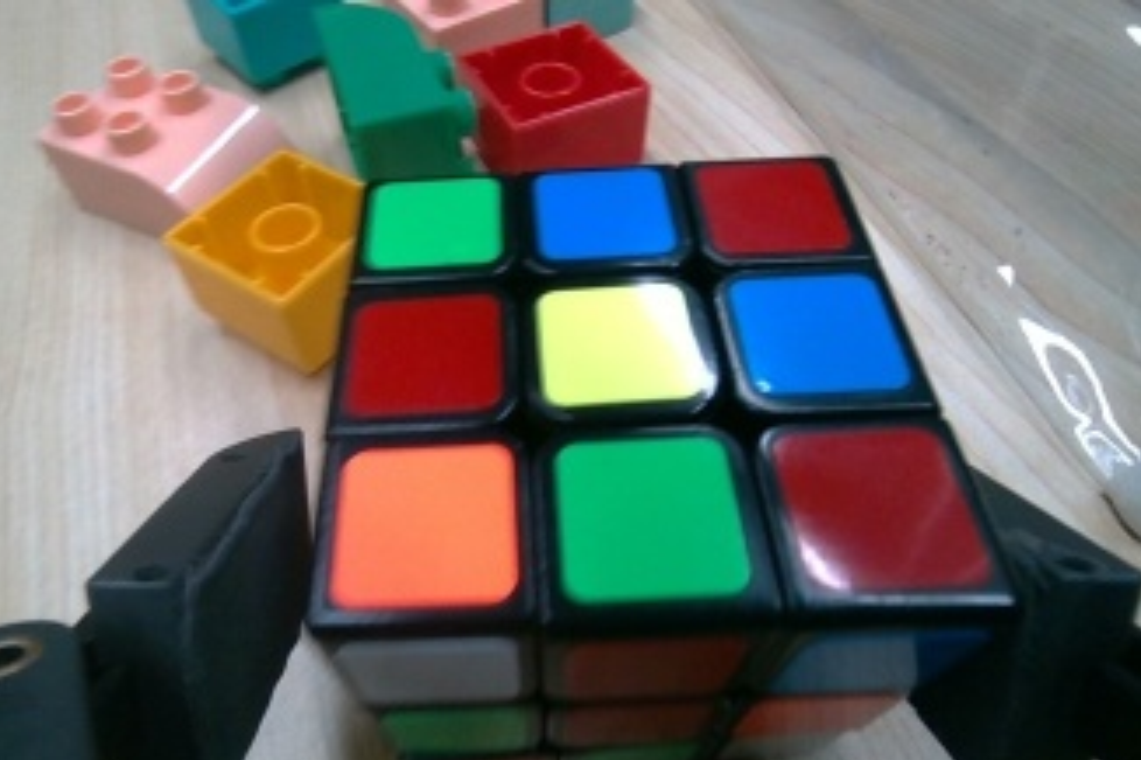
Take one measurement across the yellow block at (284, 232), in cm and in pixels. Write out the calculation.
Real size ≈ 3.6 cm
Edge pixels: (231, 329), (321, 167)
Size in the image = √((321 - 231)² + (329 - 167)²) = 185 px
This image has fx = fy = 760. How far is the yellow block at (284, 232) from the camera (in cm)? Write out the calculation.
Depth = focal length × real size / size in the image = 760 × 3.6 / 185 = 14.8 cm
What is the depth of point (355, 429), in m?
0.07
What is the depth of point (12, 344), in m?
0.15
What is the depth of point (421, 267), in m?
0.08
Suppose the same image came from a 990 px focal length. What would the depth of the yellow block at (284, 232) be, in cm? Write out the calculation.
Depth = focal length × real size / size in the image = 990 × 3.6 / 185 = 19.3 cm
